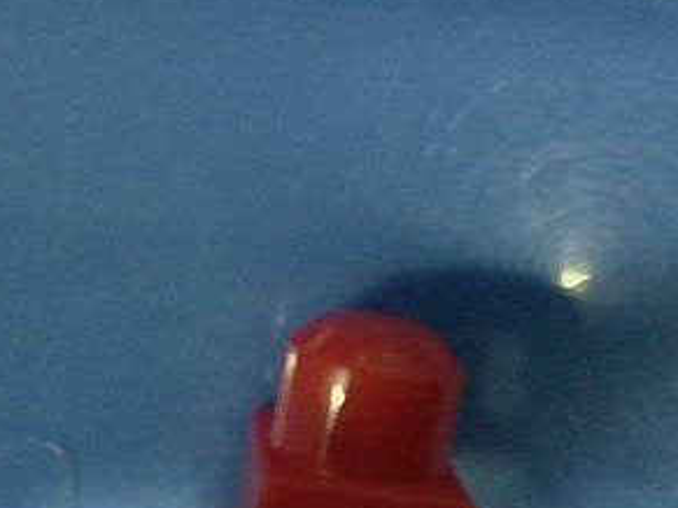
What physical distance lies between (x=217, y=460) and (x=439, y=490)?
0.043 m

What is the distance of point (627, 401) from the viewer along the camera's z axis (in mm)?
188

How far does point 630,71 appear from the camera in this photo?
176 millimetres

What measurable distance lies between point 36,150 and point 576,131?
8.8 centimetres

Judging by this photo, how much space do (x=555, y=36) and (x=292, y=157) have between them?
47 mm

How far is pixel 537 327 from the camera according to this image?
0.184 metres

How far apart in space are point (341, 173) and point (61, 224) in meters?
0.046

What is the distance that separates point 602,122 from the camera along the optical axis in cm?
17.8

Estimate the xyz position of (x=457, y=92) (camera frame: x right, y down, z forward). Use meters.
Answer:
(0.019, -0.026, 0.174)

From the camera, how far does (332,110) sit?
173 mm

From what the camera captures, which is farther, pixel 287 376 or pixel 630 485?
pixel 630 485

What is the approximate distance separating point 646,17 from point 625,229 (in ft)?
0.114

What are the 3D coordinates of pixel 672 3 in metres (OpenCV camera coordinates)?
(0.053, -0.040, 0.175)

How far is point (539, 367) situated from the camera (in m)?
0.185

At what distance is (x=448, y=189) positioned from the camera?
0.582 ft

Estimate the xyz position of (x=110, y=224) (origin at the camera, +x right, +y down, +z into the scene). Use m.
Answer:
(-0.037, -0.005, 0.173)

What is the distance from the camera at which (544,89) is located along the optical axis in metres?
0.176

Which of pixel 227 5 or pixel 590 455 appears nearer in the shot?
pixel 227 5

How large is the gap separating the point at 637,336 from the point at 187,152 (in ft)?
0.268

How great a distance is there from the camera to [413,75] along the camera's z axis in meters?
0.173
